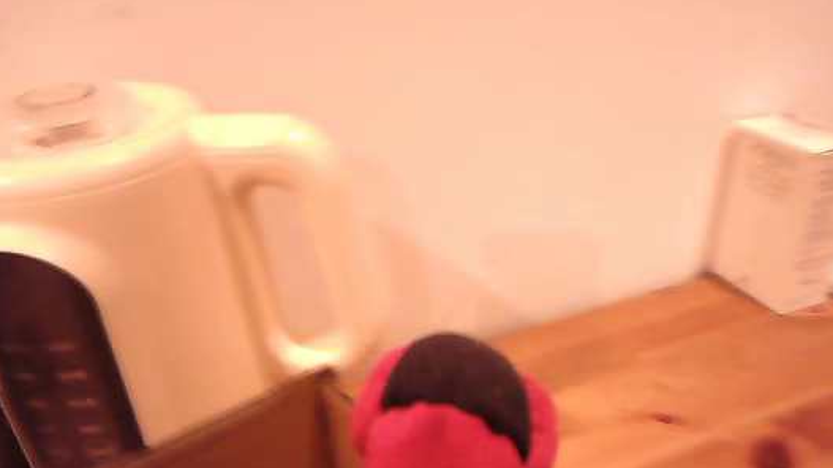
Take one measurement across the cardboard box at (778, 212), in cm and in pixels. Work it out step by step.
Actual span ≈ 15.0 cm
Edge pixels: (756, 297), (802, 124)
Apparent span = √((802 − 756)² + (297 − 124)²) = 179 px
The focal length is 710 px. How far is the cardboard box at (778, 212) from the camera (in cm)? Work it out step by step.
Distance from the camera = focal length × actual span ÷ apparent span = 710 × 15.0 ÷ 179 = 59.5 cm
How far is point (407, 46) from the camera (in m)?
0.473
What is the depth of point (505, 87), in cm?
51.4
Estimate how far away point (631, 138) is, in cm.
57.8
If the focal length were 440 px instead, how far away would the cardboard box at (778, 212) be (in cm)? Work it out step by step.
Distance from the camera = focal length × actual span ÷ apparent span = 440 × 15.0 ÷ 179 = 36.9 cm
